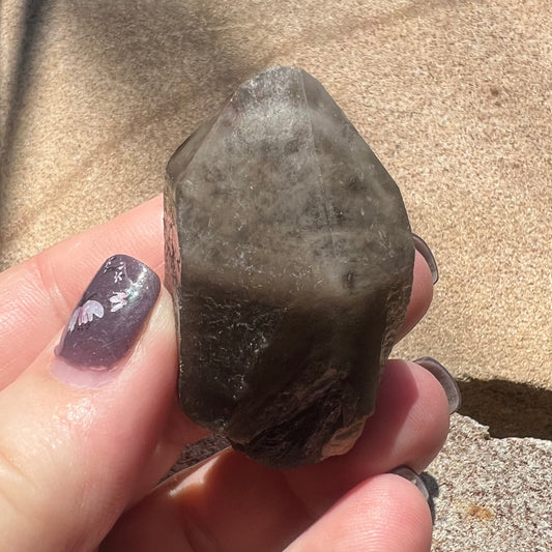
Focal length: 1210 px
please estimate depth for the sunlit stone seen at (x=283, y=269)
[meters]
about 0.167 meters
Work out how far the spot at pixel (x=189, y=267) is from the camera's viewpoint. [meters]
about 0.168 meters
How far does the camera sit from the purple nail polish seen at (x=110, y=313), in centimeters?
about 17.3 centimeters
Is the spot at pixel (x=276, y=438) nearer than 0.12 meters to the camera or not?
no
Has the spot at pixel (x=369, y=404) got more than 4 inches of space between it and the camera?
yes
